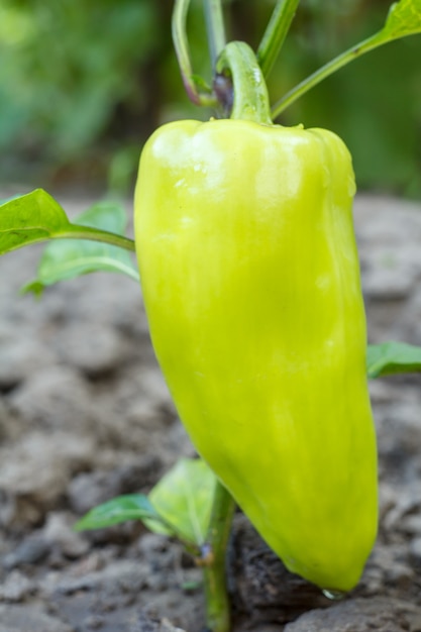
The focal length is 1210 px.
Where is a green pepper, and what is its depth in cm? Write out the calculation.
Pixel: (265, 326)
Edges: (216, 120), (329, 589)
Span in the image = √((329 - 216)² + (589 - 120)²) = 482 px
True span ≈ 11.6 cm
Distance = focal length × true span / span in the image = 1210 × 11.6 / 482 = 29.1 cm
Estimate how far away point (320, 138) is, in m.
0.292
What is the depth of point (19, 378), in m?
0.490
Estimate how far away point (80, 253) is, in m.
0.374
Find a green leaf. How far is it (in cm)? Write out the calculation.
Pixel: (86, 250)
Edges: (22, 291), (125, 225)
Span in the image = √((125 - 22)² + (291 - 225)²) = 122 px
True span ≈ 3.8 cm
Distance = focal length × true span / span in the image = 1210 × 3.8 / 122 = 37.7 cm
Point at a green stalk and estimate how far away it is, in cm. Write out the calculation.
Pixel: (326, 72)
Edges: (272, 110), (378, 36)
Span in the image = √((378 - 272)² + (110 - 36)²) = 129 px
True span ≈ 3.4 cm
Distance = focal length × true span / span in the image = 1210 × 3.4 / 129 = 31.9 cm
